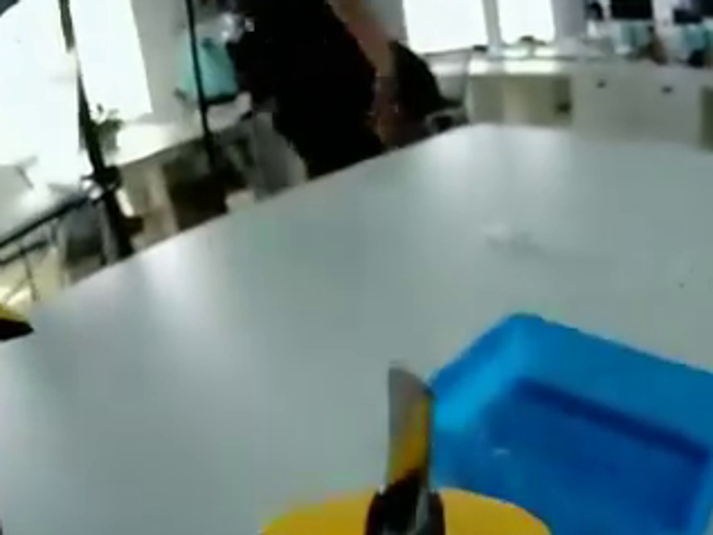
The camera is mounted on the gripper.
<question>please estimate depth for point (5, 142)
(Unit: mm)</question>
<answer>2443</answer>
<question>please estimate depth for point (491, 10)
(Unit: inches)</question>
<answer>180.2</answer>
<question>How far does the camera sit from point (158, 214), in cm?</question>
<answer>271.6</answer>
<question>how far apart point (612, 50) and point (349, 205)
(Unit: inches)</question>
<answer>195.9</answer>
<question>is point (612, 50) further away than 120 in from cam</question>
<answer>yes</answer>
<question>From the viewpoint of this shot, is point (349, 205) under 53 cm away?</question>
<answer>no</answer>
